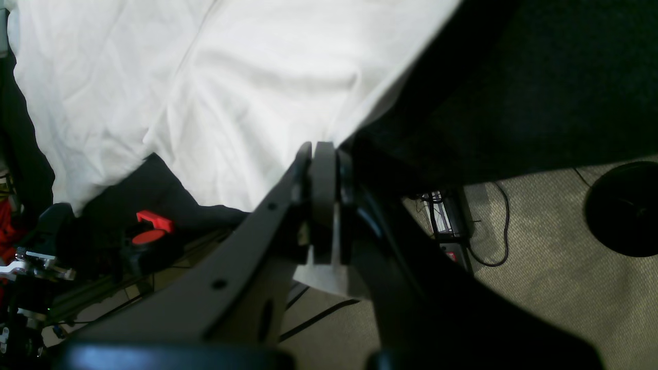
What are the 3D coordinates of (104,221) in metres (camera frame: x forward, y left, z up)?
(0.385, 0.310, -0.050)

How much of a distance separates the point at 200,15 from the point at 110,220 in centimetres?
33.6

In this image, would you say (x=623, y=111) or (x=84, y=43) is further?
(x=84, y=43)

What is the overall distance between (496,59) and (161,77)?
0.202 metres

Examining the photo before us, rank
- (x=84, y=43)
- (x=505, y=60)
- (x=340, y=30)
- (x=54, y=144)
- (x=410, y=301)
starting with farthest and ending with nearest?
1. (x=54, y=144)
2. (x=84, y=43)
3. (x=340, y=30)
4. (x=505, y=60)
5. (x=410, y=301)

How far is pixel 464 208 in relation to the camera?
0.809m

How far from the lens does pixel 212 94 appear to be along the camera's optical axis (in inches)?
6.35

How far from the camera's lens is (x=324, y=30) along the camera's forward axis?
115mm

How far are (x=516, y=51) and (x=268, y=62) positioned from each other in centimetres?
9.8

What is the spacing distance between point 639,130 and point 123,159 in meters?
0.335

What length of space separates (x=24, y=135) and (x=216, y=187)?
0.605 metres

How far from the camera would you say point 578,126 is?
8.0cm

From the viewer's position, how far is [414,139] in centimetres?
10.9

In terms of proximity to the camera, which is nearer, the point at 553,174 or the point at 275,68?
the point at 275,68

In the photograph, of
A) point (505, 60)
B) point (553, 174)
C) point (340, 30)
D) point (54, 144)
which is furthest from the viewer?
point (553, 174)

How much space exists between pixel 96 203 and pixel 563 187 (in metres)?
0.932

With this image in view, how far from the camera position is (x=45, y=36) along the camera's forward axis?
0.987ft

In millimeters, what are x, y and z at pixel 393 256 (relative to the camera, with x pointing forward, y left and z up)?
(68, -15, -17)

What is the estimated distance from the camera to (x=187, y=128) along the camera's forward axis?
186 mm

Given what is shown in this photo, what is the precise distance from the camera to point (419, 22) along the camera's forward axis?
0.095m

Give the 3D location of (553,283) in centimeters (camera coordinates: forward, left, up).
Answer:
(74.9, -60.1, -26.5)

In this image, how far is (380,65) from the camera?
10.4 cm

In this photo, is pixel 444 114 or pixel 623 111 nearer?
pixel 623 111
